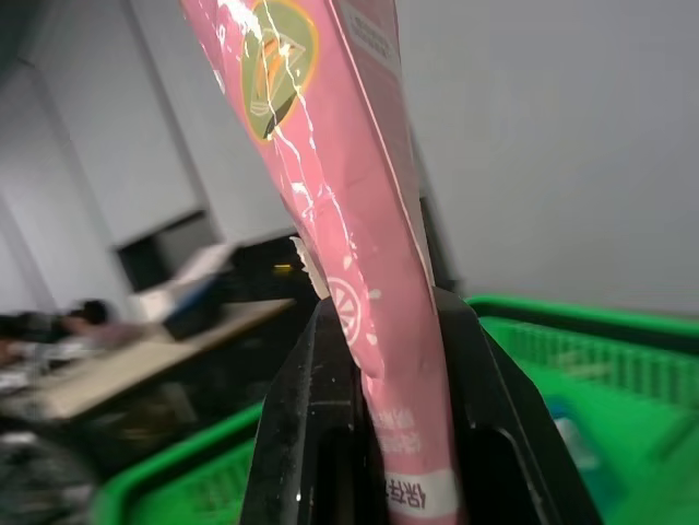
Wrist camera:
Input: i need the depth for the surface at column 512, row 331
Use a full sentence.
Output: The camera sees the surface at column 512, row 331 at a depth of 0.413 metres.
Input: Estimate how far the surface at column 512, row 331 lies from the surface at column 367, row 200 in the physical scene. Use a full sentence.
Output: As the crow flies, the surface at column 367, row 200 to the surface at column 512, row 331 is 0.395 metres.
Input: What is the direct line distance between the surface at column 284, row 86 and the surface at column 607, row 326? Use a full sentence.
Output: The actual distance between the surface at column 284, row 86 and the surface at column 607, row 326 is close to 0.350 metres.
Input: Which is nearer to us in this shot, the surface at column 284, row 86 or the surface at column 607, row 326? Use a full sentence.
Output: Between the surface at column 284, row 86 and the surface at column 607, row 326, the lens is nearest to the surface at column 284, row 86.
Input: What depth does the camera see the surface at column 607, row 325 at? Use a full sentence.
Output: The camera is separated from the surface at column 607, row 325 by 0.331 metres.
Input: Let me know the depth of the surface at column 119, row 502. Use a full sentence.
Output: The distance from the camera to the surface at column 119, row 502 comes out to 0.324 metres.
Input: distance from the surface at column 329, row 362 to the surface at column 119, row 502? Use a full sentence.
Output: A string stretched from the surface at column 329, row 362 to the surface at column 119, row 502 would measure 0.353 metres.
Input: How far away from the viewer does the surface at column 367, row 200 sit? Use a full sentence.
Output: The surface at column 367, row 200 lies at roughly 0.058 metres from the camera.
